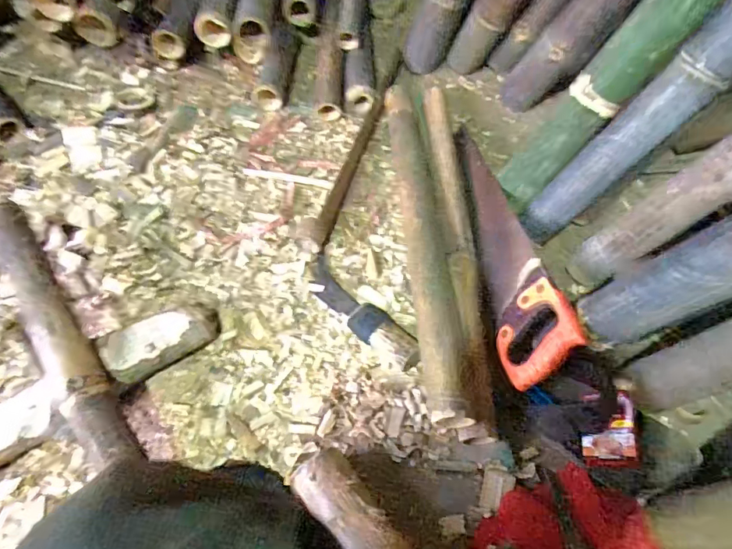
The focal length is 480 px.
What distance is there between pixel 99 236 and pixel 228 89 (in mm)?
407

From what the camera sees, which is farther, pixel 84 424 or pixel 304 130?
pixel 304 130

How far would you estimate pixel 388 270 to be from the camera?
753 millimetres

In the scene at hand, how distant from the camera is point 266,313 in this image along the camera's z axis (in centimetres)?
71.1

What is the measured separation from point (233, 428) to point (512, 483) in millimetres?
361

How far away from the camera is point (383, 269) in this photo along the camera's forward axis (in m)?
0.753

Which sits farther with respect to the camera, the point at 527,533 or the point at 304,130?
the point at 304,130

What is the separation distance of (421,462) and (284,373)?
0.220 m

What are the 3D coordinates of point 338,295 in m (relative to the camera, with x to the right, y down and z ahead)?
(-0.042, 0.032, 0.731)

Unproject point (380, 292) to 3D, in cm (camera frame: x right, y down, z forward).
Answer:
(2.3, 2.8, 73.1)

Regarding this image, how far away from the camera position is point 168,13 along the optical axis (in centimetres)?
104.5

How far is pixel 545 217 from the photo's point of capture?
2.381ft

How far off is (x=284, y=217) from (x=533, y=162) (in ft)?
1.337

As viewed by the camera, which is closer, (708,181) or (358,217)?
(708,181)

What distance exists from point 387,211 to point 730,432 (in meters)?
0.580

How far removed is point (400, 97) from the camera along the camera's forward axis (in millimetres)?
915

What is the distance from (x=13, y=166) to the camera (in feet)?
2.705

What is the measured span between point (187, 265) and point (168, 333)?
153 mm

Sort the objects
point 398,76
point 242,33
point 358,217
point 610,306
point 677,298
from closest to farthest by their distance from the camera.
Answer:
point 677,298
point 610,306
point 358,217
point 242,33
point 398,76

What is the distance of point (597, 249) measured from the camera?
26.47 inches

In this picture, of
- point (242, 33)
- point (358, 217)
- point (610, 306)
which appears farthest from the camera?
point (242, 33)

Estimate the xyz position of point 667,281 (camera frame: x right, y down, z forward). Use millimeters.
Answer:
(313, 7, 496)

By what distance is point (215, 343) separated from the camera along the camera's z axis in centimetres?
68.8
